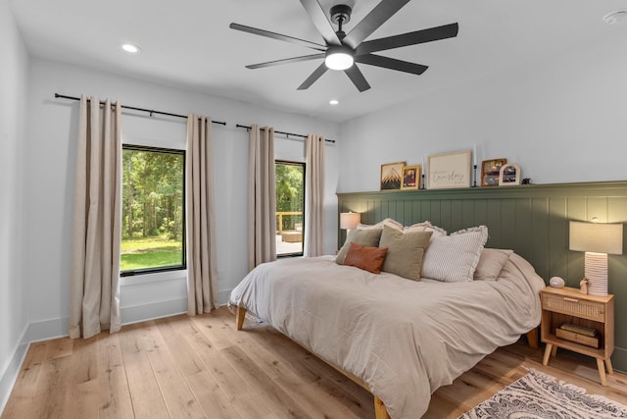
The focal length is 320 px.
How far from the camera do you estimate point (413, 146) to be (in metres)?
4.09

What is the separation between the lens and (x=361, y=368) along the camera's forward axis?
1818 mm

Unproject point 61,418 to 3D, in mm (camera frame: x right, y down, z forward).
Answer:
(-1525, 1261, 1904)

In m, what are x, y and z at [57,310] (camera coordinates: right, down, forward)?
(-2.52, 0.99, 3.10)

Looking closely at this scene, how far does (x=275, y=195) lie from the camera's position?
4.46 m

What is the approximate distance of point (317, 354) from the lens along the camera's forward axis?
2.18 metres

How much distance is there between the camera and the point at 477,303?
88.5 inches

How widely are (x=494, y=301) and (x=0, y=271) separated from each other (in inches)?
139

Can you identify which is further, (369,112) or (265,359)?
(369,112)

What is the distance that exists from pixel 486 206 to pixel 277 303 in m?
2.36

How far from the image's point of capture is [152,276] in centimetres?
363

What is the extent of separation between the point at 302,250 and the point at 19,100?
359 cm

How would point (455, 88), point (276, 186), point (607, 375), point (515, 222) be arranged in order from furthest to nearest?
point (276, 186) > point (455, 88) > point (515, 222) > point (607, 375)

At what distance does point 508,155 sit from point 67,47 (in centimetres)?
429

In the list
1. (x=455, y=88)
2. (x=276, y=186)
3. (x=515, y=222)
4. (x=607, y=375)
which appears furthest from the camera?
(x=276, y=186)

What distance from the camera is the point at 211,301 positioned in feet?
12.8

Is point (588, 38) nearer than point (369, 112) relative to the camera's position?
Yes

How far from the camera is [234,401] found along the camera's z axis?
81.5 inches

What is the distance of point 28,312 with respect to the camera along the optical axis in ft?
9.73

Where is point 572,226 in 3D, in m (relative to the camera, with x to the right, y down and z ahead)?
(2.02, 0.13, 2.45)

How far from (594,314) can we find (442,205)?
1.70 meters

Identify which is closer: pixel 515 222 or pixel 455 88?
pixel 515 222

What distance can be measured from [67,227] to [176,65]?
1957 millimetres
